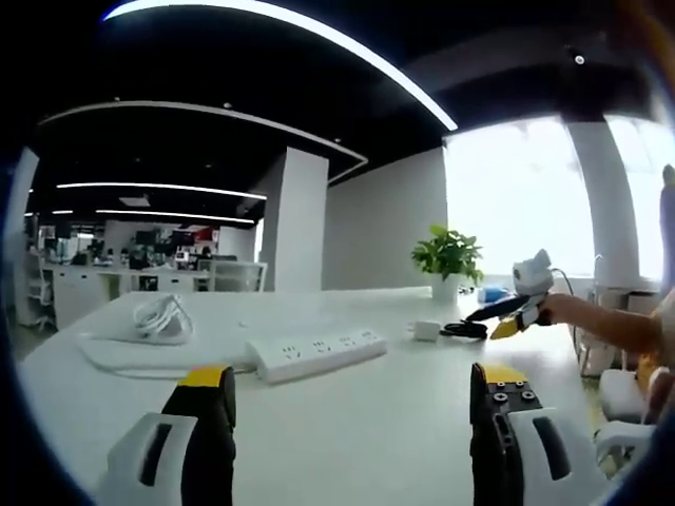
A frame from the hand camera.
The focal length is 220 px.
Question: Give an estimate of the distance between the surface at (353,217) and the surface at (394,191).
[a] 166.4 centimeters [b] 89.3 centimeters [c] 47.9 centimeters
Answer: [b] 89.3 centimeters

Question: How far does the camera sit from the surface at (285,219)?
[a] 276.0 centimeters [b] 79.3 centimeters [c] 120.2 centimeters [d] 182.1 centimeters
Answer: [a] 276.0 centimeters

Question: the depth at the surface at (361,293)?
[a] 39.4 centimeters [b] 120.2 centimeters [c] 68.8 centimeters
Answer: [b] 120.2 centimeters

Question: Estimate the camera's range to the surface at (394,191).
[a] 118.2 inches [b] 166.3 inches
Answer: [a] 118.2 inches

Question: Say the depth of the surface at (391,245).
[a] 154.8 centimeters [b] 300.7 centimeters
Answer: [b] 300.7 centimeters

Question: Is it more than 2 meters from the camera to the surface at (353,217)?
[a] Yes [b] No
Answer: [a] Yes

